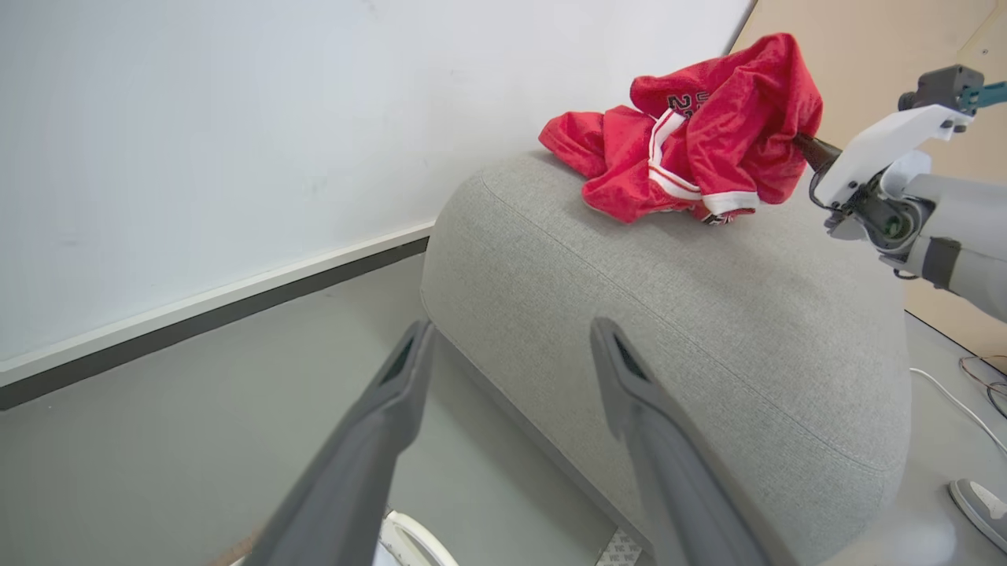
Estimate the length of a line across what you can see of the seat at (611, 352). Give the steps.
True size ≈ 53.6 cm
Endpoints: (445, 338), (911, 378)
Size in pixels = √((911 - 445)² + (378 - 338)²) = 468 px
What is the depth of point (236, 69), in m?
0.41
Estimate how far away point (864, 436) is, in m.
0.32
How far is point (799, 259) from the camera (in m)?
0.44
